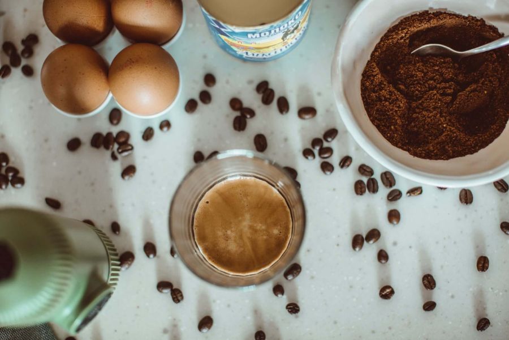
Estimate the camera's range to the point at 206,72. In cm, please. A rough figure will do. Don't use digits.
Forty-six centimetres
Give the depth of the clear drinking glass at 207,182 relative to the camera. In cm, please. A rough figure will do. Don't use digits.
Forty-four centimetres
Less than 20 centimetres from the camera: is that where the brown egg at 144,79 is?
No
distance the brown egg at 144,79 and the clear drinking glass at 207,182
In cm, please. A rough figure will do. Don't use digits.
Seven centimetres
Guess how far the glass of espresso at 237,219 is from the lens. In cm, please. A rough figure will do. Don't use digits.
Forty-three centimetres
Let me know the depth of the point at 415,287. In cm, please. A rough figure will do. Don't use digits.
Forty-six centimetres
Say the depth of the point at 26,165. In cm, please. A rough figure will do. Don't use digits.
Forty-seven centimetres
